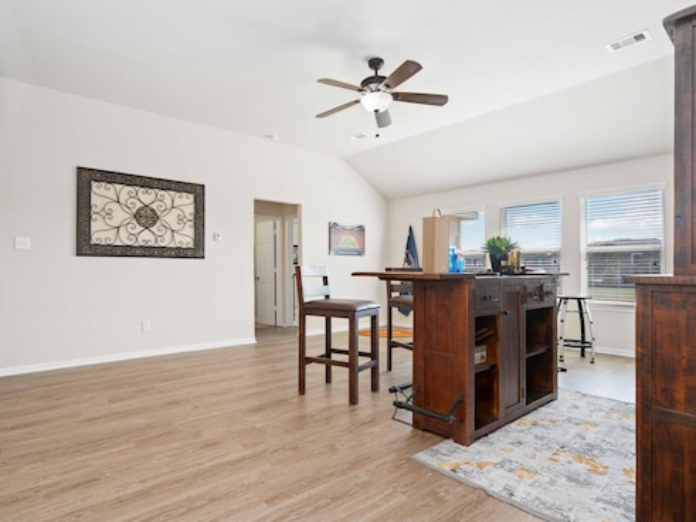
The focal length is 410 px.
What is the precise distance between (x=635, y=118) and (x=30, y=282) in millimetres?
6193

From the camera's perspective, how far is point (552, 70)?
3.78 m

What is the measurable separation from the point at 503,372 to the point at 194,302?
3.69 meters

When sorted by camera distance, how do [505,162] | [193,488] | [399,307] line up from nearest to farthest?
[193,488] < [399,307] < [505,162]

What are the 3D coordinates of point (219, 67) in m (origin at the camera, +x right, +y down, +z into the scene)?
(-1.14, -1.70, 3.56)

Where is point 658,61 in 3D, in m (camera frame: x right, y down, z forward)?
(2.63, -1.69, 3.66)

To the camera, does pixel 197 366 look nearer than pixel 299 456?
No

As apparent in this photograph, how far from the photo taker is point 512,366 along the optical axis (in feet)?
8.41

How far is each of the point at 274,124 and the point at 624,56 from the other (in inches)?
138

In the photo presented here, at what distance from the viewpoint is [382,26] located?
3.02 m

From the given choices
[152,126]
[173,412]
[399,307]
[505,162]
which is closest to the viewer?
[173,412]

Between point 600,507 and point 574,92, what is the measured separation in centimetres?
390

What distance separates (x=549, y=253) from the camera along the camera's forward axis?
561 cm

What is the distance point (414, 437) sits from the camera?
232cm

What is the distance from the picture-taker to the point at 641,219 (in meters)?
4.87

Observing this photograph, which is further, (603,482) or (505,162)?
(505,162)

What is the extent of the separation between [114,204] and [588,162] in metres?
5.53

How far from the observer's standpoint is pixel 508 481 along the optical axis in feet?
6.05

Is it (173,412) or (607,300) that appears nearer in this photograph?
(173,412)

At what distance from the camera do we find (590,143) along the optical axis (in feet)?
15.9

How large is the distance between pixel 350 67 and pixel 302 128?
169 centimetres

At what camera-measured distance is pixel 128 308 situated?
4363 mm

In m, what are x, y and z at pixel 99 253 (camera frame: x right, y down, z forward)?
(-2.62, -0.08, 4.18)
